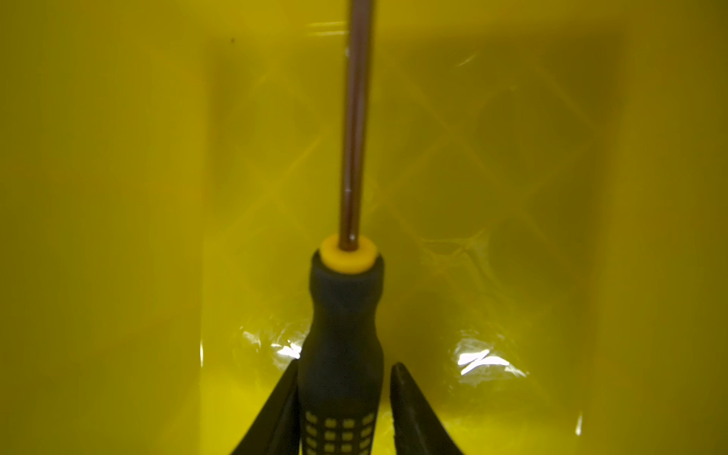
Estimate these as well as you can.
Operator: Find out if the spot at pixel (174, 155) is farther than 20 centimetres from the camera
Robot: no
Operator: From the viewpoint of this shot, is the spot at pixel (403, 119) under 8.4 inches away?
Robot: yes
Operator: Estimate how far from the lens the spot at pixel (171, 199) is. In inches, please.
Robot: It's about 3.5 inches away.
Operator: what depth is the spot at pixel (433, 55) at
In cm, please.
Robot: Maybe 8.6 centimetres.
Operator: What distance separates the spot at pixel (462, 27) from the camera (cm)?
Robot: 8.3 centimetres from the camera.
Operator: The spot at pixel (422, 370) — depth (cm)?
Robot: Close to 10.4 centimetres.
